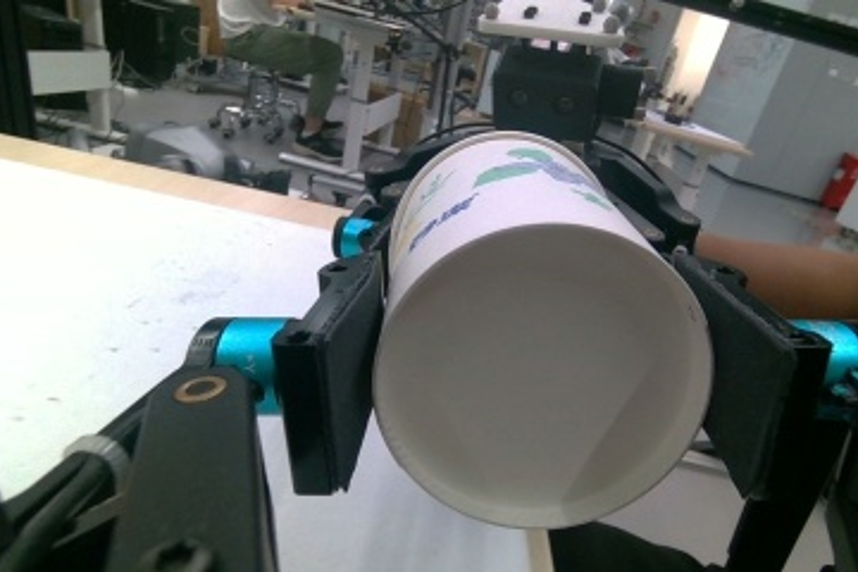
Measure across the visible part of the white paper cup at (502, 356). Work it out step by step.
Real span ≈ 5.2 cm
Edge pixels: (392, 450), (641, 239)
Span in pixels = √((641 - 392)² + (450 - 239)²) = 326 px
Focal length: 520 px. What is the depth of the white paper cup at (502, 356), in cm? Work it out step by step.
Distance from the camera = focal length · real span / span in pixels = 520 · 5.2 / 326 = 8.3 cm
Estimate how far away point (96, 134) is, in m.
2.23
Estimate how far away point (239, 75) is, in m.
3.60
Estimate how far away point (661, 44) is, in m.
4.08
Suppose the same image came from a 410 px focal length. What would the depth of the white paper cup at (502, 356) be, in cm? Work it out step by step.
Distance from the camera = focal length · real span / span in pixels = 410 · 5.2 / 326 = 6.5 cm
